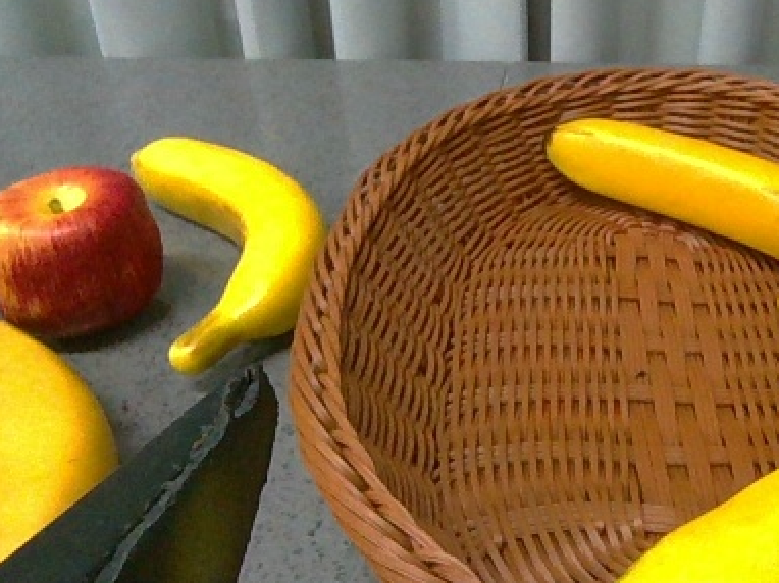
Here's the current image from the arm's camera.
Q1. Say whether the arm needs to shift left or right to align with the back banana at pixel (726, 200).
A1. right

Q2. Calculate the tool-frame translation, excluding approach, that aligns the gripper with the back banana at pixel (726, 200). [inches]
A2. 3.4 inches right, 4.4 inches down

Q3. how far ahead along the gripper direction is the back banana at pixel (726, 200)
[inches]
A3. 9.4 inches

